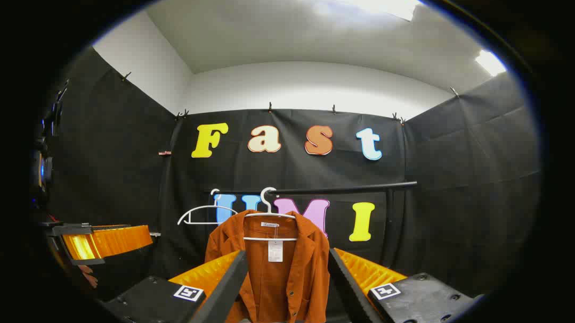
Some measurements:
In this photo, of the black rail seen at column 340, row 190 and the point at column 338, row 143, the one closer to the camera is the black rail seen at column 340, row 190.
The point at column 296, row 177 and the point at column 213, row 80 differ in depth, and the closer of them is the point at column 296, row 177.
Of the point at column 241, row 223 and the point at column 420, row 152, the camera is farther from the point at column 420, row 152.
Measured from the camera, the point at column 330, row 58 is 1929mm away.
